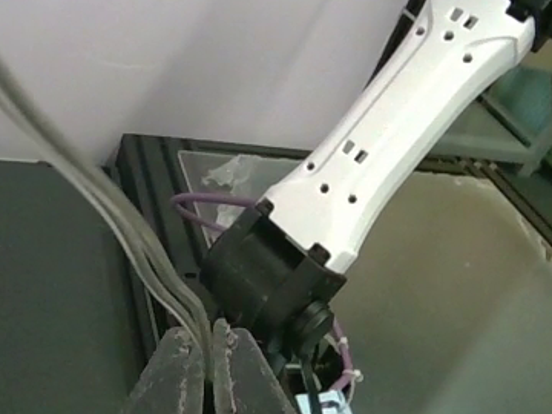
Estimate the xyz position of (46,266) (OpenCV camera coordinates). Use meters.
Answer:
(-0.193, 0.050, 0.495)

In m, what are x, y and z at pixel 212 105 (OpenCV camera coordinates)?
(-0.076, -0.121, 0.702)

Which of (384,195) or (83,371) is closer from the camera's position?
(384,195)

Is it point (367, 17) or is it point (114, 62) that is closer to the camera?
point (114, 62)

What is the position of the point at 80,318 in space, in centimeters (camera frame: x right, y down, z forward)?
(-15.5, 8.8, 47.0)

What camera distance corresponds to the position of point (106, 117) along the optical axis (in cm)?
65.7

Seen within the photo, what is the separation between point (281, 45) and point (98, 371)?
16.37 inches

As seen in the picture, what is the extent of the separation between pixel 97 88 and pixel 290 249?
356 millimetres

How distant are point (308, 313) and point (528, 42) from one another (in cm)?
20.9

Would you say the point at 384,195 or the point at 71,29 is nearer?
the point at 384,195

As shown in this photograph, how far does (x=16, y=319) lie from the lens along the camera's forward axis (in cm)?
44.6

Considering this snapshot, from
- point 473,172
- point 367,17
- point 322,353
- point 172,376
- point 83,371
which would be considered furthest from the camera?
point 473,172

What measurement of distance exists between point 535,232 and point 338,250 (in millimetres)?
564

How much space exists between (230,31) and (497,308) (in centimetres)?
41.5

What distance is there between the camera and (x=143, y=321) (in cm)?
49.3

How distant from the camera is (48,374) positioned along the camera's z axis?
424 millimetres

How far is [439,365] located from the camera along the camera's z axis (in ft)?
1.906

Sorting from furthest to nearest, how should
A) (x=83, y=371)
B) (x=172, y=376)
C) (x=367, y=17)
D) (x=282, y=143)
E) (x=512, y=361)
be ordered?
(x=282, y=143)
(x=367, y=17)
(x=512, y=361)
(x=83, y=371)
(x=172, y=376)

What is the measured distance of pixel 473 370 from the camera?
59.4cm

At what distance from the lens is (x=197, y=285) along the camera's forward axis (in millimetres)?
535

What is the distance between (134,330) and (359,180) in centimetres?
22.7

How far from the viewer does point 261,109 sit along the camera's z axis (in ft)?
2.409

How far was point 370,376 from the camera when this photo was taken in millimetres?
538
